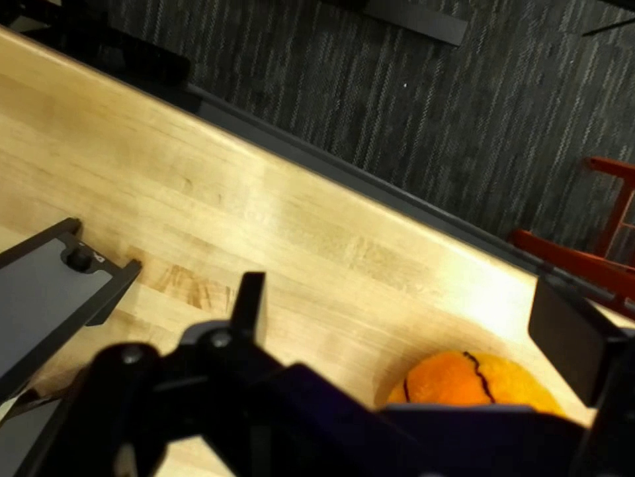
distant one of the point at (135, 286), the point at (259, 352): The point at (135, 286).
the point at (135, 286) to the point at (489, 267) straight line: 0.279 meters.
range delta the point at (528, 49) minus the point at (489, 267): 1.121 meters.
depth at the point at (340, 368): 0.396 meters.
